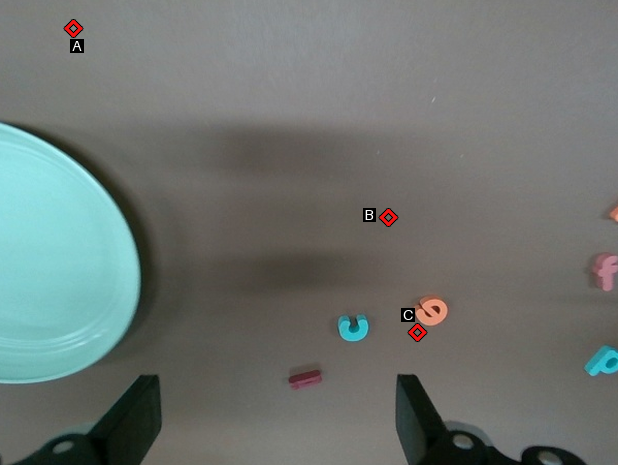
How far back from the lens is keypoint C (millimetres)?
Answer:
346 mm from the camera.
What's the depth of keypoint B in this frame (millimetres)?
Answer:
The depth is 307 mm.
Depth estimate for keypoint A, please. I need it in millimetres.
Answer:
Maybe 246 mm.
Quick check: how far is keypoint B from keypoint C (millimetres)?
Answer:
Estimated: 110 mm.
